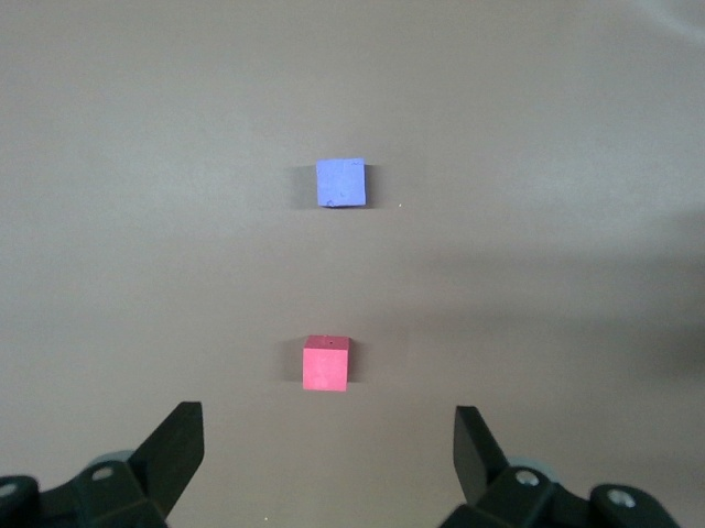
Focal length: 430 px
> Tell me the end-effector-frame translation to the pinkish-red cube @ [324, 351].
left 3.3 cm, then down 8.6 cm, then forward 40.8 cm
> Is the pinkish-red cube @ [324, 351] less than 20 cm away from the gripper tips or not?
nope
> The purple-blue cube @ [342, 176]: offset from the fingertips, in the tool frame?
left 0.8 cm, then up 14.6 cm, then forward 39.7 cm
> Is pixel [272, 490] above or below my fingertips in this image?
below
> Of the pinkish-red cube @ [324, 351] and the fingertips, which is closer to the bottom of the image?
the fingertips
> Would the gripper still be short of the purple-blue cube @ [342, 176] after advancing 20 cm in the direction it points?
yep
